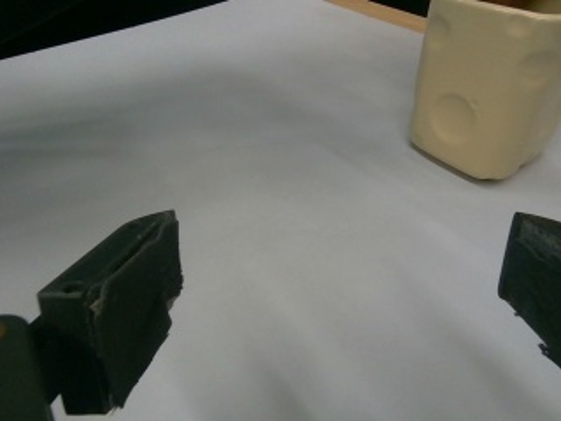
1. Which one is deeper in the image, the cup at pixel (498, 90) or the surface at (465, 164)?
The surface at (465, 164).
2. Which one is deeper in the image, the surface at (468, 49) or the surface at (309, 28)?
The surface at (309, 28).
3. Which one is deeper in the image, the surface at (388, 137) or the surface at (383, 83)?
The surface at (383, 83).
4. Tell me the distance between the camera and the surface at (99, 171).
11.6 inches.
